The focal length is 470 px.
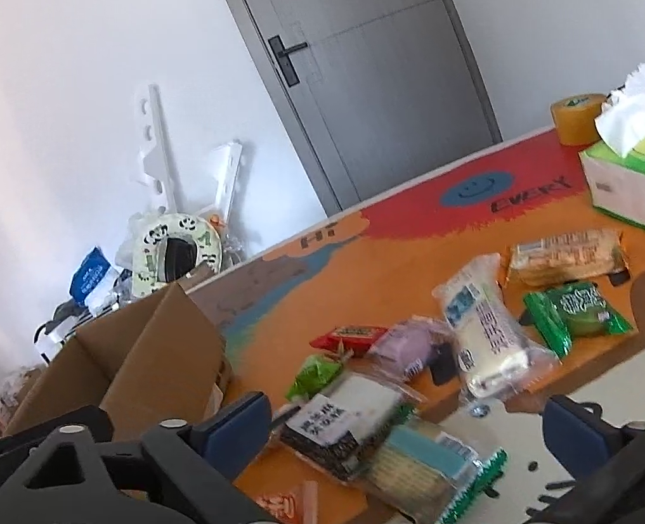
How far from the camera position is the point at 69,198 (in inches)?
80.43

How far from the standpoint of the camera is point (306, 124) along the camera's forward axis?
1.997m

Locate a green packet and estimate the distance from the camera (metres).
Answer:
(578, 311), 0.250 metres

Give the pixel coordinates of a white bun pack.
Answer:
(486, 336)

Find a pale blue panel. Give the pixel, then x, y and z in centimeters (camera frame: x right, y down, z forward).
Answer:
(426, 451), at (5.2, 9.9, 22.9)

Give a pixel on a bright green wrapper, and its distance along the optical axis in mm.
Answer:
[318, 374], 327 mm

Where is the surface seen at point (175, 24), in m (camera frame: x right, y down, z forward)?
(-0.664, -1.010, 1.789)

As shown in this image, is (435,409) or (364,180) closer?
(435,409)

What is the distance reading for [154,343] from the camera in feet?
1.109

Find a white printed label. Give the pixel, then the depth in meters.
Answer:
(340, 425), 0.266 meters

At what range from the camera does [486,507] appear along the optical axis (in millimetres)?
205

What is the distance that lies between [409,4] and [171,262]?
1.470 metres

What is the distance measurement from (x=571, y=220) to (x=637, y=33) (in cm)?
75.3

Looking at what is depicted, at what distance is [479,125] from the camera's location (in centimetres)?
203.4

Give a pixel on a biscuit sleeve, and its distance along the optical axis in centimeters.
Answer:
(568,257), 31.2 centimeters

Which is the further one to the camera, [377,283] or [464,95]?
[464,95]

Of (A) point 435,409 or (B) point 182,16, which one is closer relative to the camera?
(A) point 435,409

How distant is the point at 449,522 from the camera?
0.202 m

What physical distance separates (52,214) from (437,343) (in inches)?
89.50

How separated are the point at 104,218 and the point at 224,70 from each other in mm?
876

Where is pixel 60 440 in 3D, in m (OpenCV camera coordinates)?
(-0.055, 0.034, 0.081)

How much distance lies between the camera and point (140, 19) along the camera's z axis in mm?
1767

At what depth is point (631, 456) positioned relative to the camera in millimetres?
66
